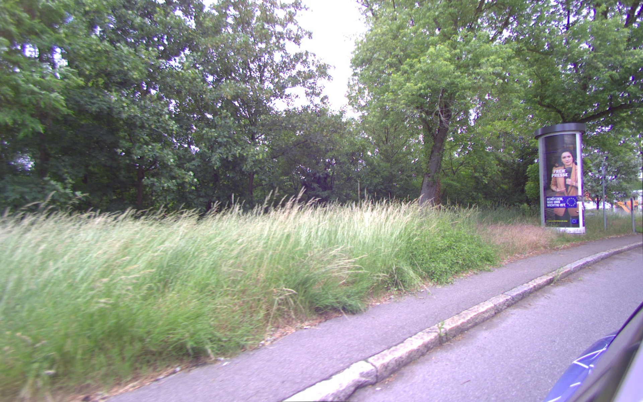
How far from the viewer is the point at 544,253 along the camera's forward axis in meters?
8.39

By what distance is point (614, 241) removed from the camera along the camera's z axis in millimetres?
10573

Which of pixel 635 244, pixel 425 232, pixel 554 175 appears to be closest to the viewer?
pixel 425 232

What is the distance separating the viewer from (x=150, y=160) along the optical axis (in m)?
12.9

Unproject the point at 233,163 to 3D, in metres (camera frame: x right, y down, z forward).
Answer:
(-3.45, -1.34, 13.69)

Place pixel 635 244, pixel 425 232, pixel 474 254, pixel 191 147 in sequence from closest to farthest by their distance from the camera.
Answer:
pixel 425 232 → pixel 474 254 → pixel 635 244 → pixel 191 147

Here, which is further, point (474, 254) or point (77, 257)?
point (474, 254)

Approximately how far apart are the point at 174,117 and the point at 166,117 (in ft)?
2.25

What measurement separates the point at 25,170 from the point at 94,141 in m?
2.26

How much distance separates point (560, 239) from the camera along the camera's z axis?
10.4 meters

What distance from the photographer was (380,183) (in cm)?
2392

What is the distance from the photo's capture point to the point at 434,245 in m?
6.29

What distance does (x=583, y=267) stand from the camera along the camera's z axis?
7124mm

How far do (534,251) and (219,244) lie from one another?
26.5 ft

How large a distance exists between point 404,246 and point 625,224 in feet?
45.5

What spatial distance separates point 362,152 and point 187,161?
14035mm

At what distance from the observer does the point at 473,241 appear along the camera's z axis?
7.87 metres

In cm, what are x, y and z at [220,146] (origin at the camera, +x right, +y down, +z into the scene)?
(-366, -186, 1260)

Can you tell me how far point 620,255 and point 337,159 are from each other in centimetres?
1530

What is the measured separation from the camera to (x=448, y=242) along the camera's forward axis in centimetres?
676

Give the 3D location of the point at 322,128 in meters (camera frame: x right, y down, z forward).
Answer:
(0.27, -3.34, 16.73)

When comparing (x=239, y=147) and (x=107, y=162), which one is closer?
(x=107, y=162)

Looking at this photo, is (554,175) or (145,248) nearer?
(145,248)
